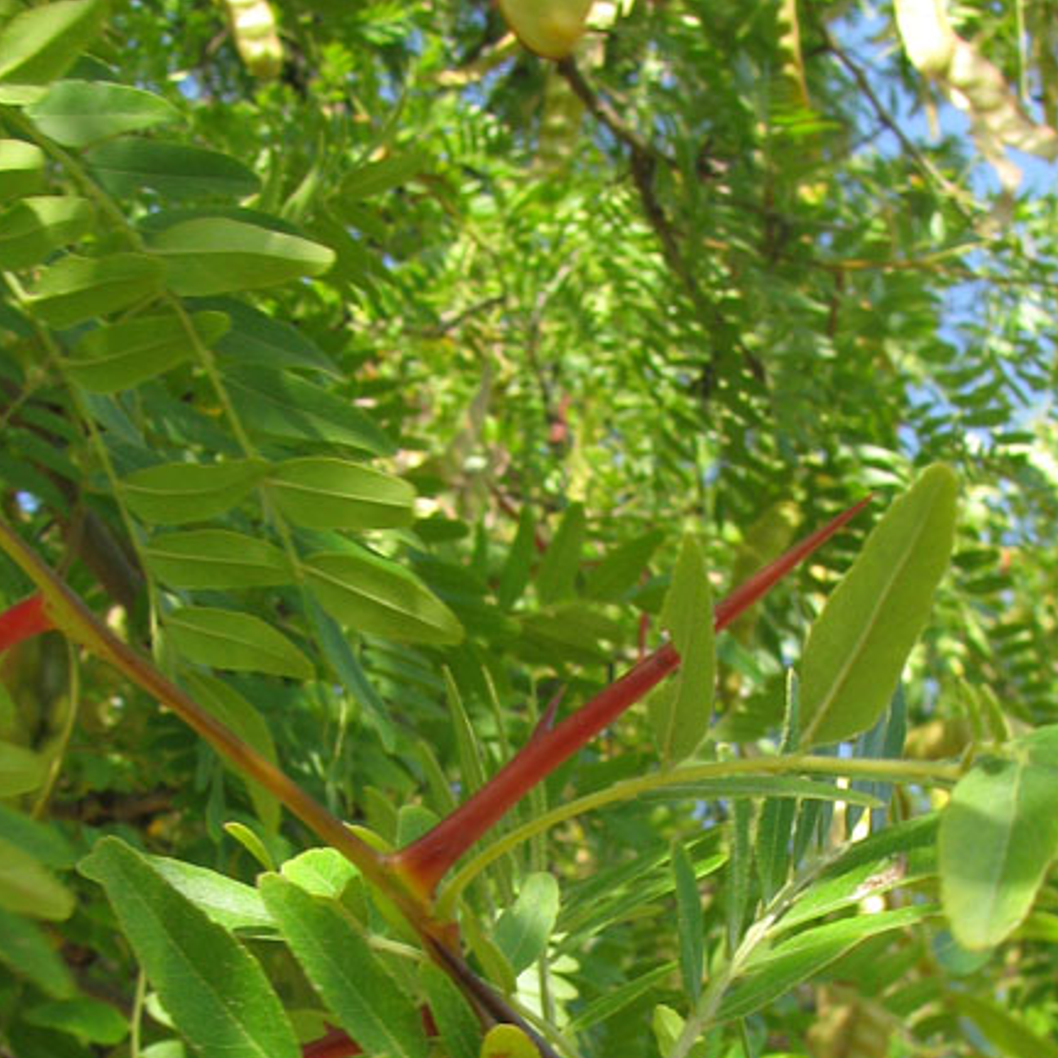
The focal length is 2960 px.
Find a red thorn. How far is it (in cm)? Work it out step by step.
Location: (581, 726)
Endpoints: (400, 873), (870, 495)
Size in pixels = √((870 - 400)² + (873 - 495)²) = 603 px
Physical size ≈ 5.3 cm
Depth = focal length × physical size / size in pixels = 2960 × 5.3 / 603 = 26.0 cm
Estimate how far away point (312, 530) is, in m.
0.334
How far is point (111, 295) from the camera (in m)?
0.320
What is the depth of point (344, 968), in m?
0.255
